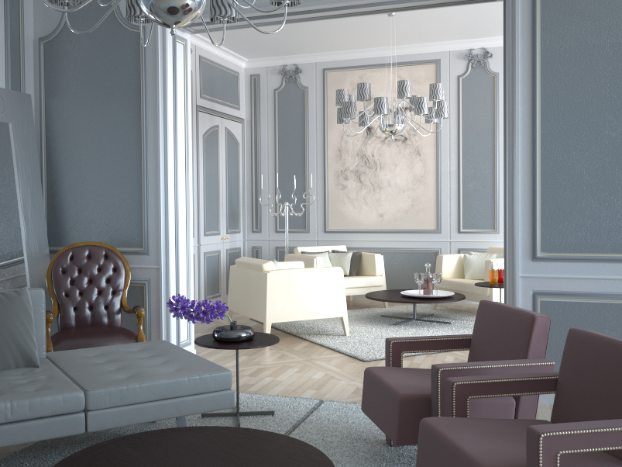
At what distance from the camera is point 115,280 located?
4.20 metres

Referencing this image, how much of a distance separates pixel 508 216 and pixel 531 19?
3.35ft

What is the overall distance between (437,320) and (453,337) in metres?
3.25

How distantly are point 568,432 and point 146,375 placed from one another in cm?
161

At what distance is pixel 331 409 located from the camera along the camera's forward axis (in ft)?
11.4

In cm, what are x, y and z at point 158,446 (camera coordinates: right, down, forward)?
(-51, 71, 228)

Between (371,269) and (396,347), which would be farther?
(371,269)

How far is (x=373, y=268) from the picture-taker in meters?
6.94

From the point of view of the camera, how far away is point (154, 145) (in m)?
4.28

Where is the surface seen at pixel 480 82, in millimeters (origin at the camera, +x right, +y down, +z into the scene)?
(1758, -1565, 7195)

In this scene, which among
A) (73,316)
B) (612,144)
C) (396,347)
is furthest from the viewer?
(73,316)

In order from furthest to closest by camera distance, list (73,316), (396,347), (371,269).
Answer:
(371,269)
(73,316)
(396,347)

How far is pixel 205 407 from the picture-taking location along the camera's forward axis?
8.95ft

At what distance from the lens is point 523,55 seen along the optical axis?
3605 millimetres

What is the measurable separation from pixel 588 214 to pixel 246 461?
2273 millimetres

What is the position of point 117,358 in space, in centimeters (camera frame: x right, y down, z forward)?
(-86, 56, 303)

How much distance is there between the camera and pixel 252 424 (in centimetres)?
324

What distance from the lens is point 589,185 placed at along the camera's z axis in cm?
354

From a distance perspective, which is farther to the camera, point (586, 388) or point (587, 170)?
point (587, 170)

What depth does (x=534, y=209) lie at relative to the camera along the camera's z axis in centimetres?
361

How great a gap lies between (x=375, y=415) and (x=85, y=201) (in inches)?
103

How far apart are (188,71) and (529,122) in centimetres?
220
